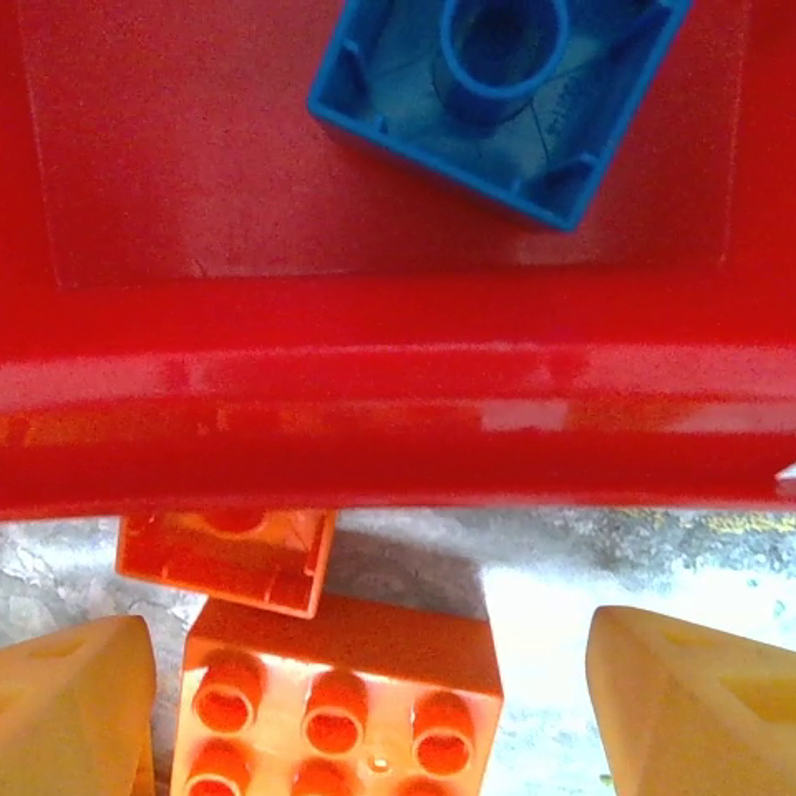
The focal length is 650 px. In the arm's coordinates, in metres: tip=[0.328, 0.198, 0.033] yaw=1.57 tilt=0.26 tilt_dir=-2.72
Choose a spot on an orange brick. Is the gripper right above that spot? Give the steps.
Orange brick: at (264, 559)
Where the gripper would land: (375, 621)
Gap right in the picture ≈ -0.018 m
Gap up in the picture ≈ 0.008 m
Picture right, in the arm's axes = (cos(yaw), sin(yaw)) = (cos(1.57), sin(1.57)) = (0.001, 1.000)
Picture up, in the arm's axes = (-sin(yaw), cos(yaw)) = (-1.000, 0.001)
Move = gap right * picture right + gap up * picture up = -0.018 * (0.001, 1.000) + 0.008 * (-1.000, 0.001) = (-0.008, -0.018) m
New position = tip + move = (0.328, 0.198) + (-0.008, -0.018) = (0.320, 0.180) m
Distance to move = sqrt((-0.008)^2 + (-0.018)^2) = 0.01970 m
Lined up (within 0.02 m)? 0.01970 < 0.02, so yes
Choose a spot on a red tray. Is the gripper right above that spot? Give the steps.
Red tray: at (65, 344)
Where the gripper would land: (375, 621)
Gap right in the picture ≈ -0.024 m
Gap up in the picture ≈ 0.047 m
Picture right, in the arm's axes = (cos(yaw), sin(yaw)) = (cos(1.57), sin(1.57)) = (0.001, 1.000)
Picture up, in the arm's axes = (-sin(yaw), cos(yaw)) = (-1.000, 0.001)
Move = gap right * picture right + gap up * picture up = -0.024 * (0.001, 1.000) + 0.047 * (-1.000, 0.001) = (-0.047, -0.024) m
New position = tip + move = (0.328, 0.198) + (-0.047, -0.024) = (0.281, 0.174) m
Distance to move = sqrt((-0.047)^2 + (-0.024)^2) = 0.053 m
Lined up (within 0.02 m)? 0.053 >= 0.02, so no
